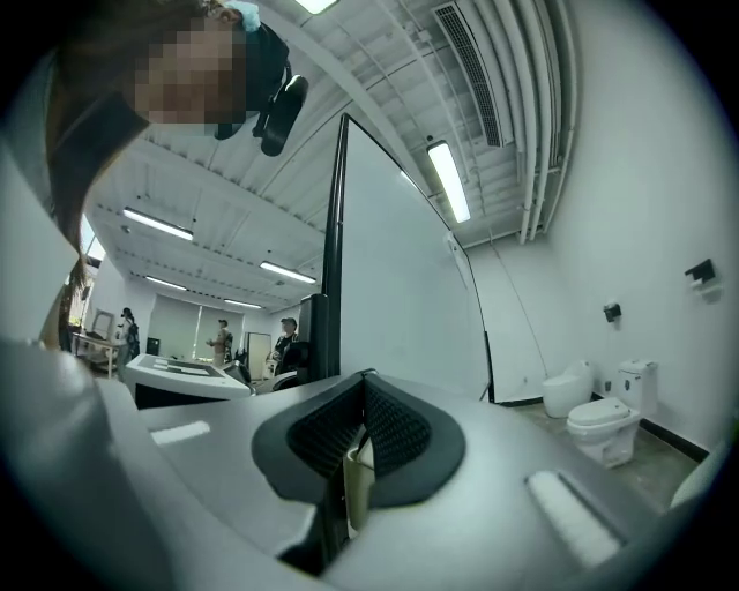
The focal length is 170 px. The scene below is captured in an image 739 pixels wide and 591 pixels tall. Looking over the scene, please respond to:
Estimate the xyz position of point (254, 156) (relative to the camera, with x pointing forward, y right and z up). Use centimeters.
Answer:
(123.3, -107.8, 126.9)

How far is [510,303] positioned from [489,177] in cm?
174.6

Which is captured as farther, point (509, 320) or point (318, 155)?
point (509, 320)

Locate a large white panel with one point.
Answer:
(397, 289)

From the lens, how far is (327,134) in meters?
1.167

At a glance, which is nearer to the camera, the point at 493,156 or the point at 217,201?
the point at 493,156

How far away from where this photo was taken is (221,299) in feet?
14.271

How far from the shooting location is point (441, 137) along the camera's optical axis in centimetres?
120.7

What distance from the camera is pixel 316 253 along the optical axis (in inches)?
116.37

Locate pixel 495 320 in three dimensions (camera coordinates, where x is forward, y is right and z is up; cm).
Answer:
(224.3, 189.0, -44.6)

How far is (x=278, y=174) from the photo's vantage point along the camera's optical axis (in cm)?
148.2

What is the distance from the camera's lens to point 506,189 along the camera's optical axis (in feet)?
5.471

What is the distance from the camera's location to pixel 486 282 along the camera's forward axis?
2447 millimetres

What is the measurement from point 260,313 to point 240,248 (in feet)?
10.677

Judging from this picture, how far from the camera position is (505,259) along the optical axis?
2.308 metres

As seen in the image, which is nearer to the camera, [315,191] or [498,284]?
[315,191]

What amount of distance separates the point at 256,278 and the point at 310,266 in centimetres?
154.3

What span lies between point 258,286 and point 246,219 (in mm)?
2643

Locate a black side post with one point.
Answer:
(336, 219)
